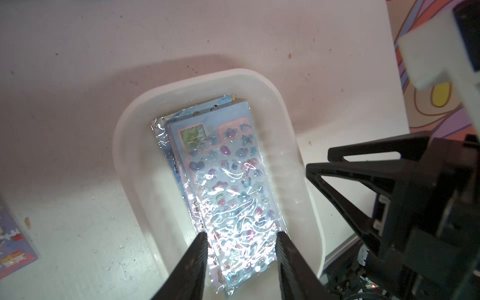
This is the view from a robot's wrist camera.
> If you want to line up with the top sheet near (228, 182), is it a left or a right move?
left
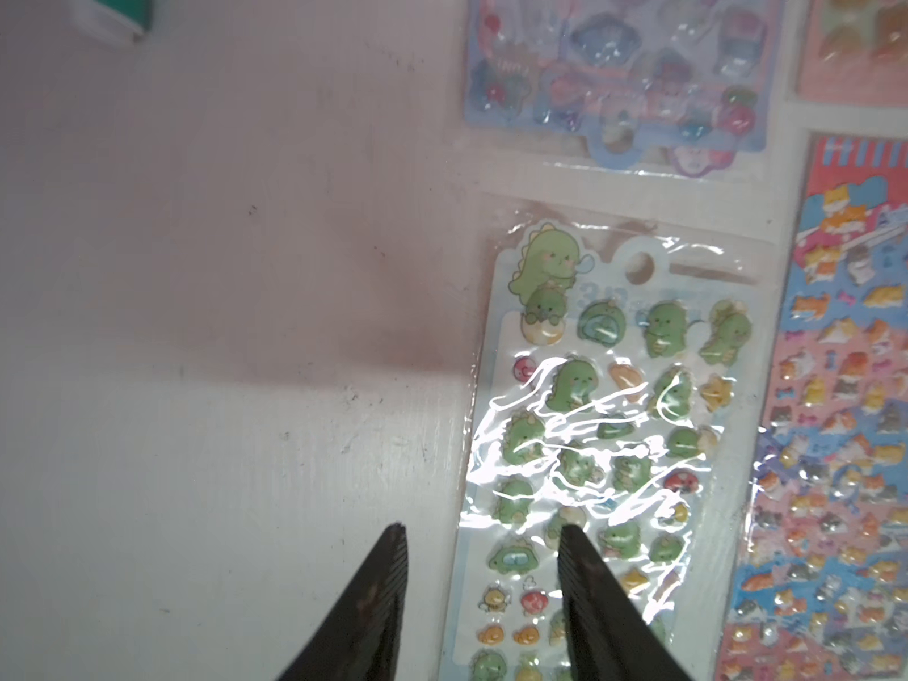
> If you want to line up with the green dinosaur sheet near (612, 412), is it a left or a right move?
right
